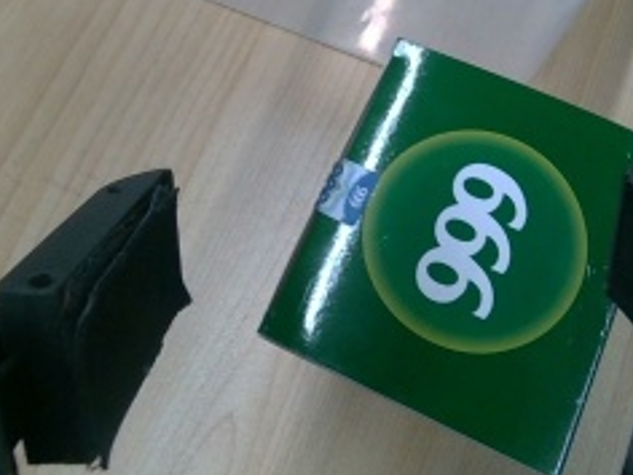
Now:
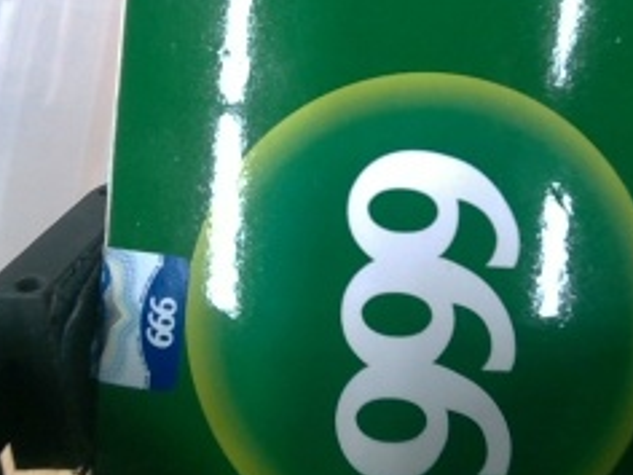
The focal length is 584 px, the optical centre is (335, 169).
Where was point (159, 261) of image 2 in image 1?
moved
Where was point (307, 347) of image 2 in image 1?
moved
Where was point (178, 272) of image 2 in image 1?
moved
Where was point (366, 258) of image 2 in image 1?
moved
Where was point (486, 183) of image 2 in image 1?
moved
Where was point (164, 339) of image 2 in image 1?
moved
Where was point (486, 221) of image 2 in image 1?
moved
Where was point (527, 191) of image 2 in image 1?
moved
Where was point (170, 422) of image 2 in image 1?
moved
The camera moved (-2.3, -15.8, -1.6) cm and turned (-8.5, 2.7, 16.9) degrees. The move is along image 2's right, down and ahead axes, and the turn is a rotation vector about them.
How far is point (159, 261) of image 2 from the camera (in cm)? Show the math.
Same point in image 1: it moved, so can't triangulate
Depth by eye ≈ 7.0 cm
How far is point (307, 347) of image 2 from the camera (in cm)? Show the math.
Same point in image 1: it moved, so can't triangulate
Depth by eye ≈ 7.0 cm
